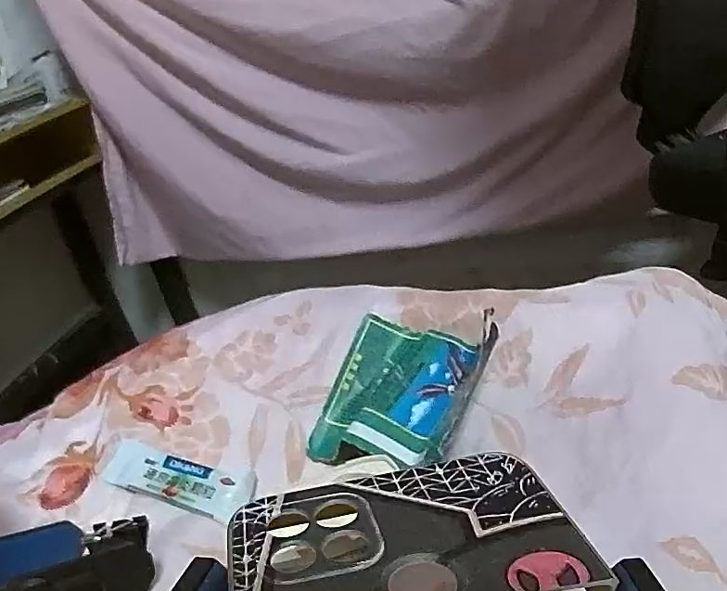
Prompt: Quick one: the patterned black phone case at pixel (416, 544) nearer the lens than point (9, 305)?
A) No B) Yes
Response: B

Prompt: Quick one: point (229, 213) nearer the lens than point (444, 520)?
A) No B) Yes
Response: A

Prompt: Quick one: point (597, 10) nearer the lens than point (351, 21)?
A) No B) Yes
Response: B

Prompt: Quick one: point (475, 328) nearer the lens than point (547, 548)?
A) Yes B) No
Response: B

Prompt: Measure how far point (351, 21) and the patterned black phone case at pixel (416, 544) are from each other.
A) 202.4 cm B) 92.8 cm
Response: B

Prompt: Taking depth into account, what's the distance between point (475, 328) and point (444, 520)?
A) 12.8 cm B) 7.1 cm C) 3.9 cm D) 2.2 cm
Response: A

